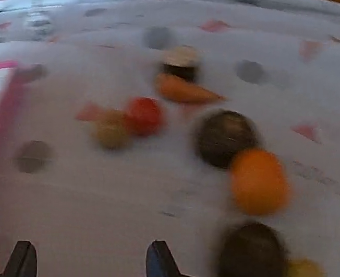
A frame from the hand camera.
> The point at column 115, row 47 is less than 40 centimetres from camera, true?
yes
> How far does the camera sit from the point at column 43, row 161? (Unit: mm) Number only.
221
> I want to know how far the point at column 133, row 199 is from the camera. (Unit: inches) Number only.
8.0
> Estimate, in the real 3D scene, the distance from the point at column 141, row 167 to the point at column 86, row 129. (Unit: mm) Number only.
59
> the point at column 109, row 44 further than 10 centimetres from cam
yes
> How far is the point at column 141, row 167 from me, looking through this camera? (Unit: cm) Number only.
22.3
